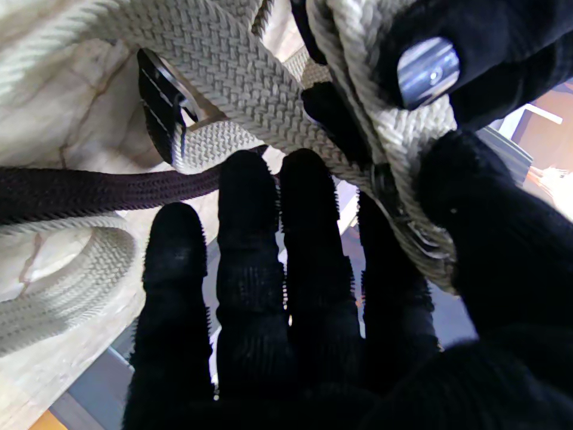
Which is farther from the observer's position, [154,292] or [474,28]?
[154,292]

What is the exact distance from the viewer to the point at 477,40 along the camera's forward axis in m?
0.070

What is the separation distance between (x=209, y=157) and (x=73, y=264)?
0.122 meters

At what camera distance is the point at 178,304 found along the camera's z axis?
10.6cm

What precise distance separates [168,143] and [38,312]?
142 millimetres

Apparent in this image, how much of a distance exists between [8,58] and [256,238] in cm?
10.5

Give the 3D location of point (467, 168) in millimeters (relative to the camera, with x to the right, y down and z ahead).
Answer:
(42, -11, 72)

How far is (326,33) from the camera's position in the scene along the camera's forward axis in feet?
0.263

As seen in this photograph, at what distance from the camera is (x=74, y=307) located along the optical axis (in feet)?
0.774

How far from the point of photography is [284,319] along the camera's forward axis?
97mm

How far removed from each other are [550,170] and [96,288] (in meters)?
0.729

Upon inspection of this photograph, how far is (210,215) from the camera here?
39.9cm

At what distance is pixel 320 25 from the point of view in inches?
3.15

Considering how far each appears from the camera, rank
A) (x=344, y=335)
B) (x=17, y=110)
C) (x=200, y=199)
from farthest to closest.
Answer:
(x=200, y=199) → (x=17, y=110) → (x=344, y=335)

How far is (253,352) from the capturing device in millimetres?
89

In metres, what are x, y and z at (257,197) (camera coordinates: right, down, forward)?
(-0.009, -0.005, 0.102)

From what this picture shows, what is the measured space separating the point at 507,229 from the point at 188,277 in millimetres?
91

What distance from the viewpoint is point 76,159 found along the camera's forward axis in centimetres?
18.4

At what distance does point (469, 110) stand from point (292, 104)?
0.068m

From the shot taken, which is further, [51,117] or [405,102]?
[51,117]

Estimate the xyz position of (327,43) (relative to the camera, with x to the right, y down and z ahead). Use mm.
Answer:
(11, -43, 81)

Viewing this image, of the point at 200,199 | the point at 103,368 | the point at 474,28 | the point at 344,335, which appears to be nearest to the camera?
the point at 474,28

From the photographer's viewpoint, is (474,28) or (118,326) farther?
(118,326)
